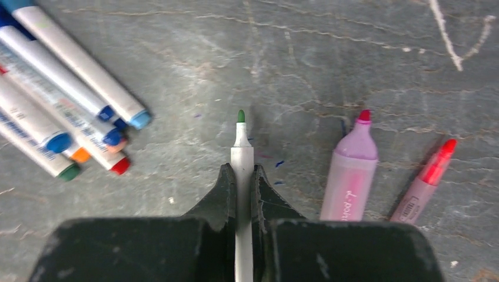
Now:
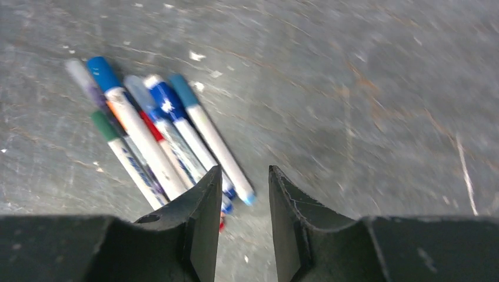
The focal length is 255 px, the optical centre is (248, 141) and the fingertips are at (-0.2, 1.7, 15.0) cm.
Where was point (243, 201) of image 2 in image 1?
[129, 122]
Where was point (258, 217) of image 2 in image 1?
[164, 144]
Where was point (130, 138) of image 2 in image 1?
out of view
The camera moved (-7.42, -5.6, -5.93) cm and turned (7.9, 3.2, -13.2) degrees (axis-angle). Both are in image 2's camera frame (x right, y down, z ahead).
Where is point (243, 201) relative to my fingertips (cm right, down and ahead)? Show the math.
Match in image 1: (129, 122)
Lens distortion: small
With the camera's turn undone = (129, 122) rotated by (-7.9, -3.2, 13.2) degrees = (116, 128)
Disparity in x = 116 - 243 = -127 px
Pixels from centre = 116 - 248 = -132 px
Depth = (focal length × move right - pixels from centre × move ahead) / disparity = (255 × (-7.42) - (-132) × (-5.93)) / (-127) = (-1892.1 - 782.76) / (-127) = -2674.86 / (-127) = 21.1 cm
Right of the camera = (x - centre x) × depth / focal length = (243 - 248) × 21.1 / 255 = -0.4 cm
Down from the camera = (y - centre y) × depth / focal length = (201 - 141) × 21.1 / 255 = 5.0 cm
From the fingertips = (right, down, depth) - fingertips = (-0.4, 5.0, 21.1) - (-0.2, 1.7, 15.0) = (-0.2, 3.3, 6.1) cm
Is that point where the fingertips would close? no
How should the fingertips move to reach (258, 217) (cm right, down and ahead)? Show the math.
Match in image 1: (164, 144)
Lens distortion: small
With the camera's turn undone = (164, 144) rotated by (-7.9, -3.2, 13.2) degrees = (145, 158)
Disparity in x = 145 - 258 = -113 px
Pixels from centre = 145 - 248 = -103 px
Depth = (focal length × move right - pixels from centre × move ahead) / disparity = (255 × (-7.42) - (-103) × (-5.93)) / (-113) = (-1892.1 - 610.79) / (-113) = -2502.89 / (-113) = 22.1 cm
Right of the camera = (x - centre x) × depth / focal length = (258 - 248) × 22.1 / 255 = 0.9 cm
Down from the camera = (y - centre y) × depth / focal length = (217 - 141) × 22.1 / 255 = 6.6 cm
From the fingertips = (right, down, depth) - fingertips = (0.9, 6.6, 22.1) - (-0.2, 1.7, 15.0) = (1.1, 4.9, 7.1) cm
Is that point where the fingertips would close? no
